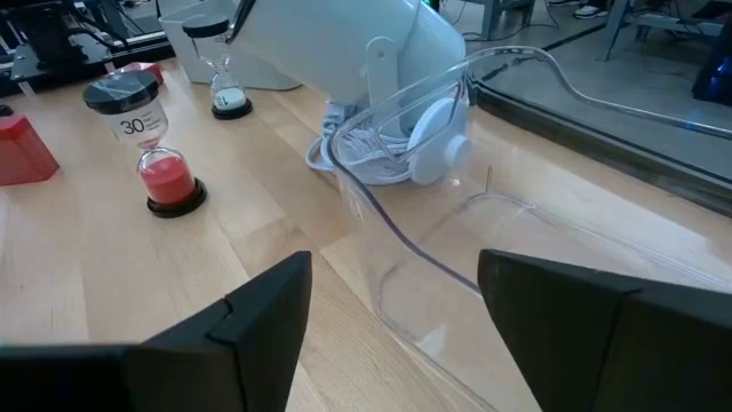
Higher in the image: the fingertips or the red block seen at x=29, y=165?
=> the red block seen at x=29, y=165
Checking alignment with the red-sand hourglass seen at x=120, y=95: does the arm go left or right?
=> left
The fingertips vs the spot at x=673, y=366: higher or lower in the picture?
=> higher
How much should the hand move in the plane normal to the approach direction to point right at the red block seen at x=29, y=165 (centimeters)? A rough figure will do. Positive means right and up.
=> -32, -3
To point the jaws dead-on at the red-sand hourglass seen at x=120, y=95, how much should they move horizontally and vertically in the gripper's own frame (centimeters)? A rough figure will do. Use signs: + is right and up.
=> -17, 4
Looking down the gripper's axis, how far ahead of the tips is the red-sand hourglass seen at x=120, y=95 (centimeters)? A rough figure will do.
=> 15
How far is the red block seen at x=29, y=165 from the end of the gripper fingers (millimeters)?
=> 393
